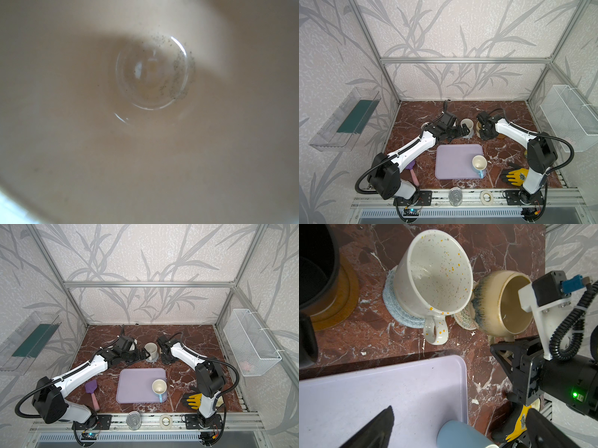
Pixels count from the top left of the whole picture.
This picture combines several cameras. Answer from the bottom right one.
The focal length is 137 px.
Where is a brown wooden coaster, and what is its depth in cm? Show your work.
Location: (347, 294)
Endpoints: (325, 328), (353, 268)
Apparent size = sqrt((353 - 325)**2 + (328 - 268)**2) = 66 px
Real size ~ 8.1 cm
Distance = focal length * real size / apparent size = 137 * 8.1 / 66 = 16.8 cm
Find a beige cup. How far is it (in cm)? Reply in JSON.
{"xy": [497, 305], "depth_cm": 19.5}
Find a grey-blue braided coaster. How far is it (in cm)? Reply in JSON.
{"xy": [393, 309], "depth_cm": 21.8}
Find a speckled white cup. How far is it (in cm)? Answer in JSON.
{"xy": [433, 280], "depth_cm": 24.5}
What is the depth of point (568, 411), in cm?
58.3
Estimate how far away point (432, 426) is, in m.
0.267
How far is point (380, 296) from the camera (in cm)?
21.2
